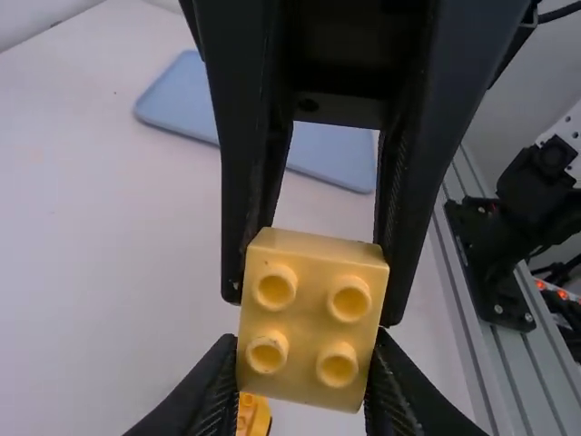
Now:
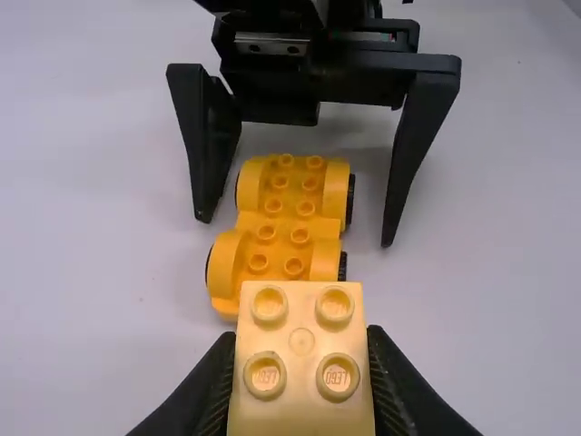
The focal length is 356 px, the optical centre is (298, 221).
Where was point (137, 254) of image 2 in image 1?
out of view
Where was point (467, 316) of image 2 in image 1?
out of view
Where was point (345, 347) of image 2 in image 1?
moved
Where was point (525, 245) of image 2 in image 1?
out of view
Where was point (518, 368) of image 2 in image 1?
out of view
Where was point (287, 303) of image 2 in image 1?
moved
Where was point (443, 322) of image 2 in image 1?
out of view
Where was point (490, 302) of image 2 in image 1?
out of view
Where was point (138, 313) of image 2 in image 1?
out of view
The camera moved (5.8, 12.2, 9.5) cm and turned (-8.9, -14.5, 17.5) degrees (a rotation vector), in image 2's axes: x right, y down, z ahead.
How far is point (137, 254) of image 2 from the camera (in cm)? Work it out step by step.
Match in image 1: out of view, so can't triangulate
Estimated depth ≈ 19.2 cm
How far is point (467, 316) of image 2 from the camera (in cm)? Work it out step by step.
Match in image 1: out of view, so can't triangulate
Estimated depth ≈ 16.2 cm
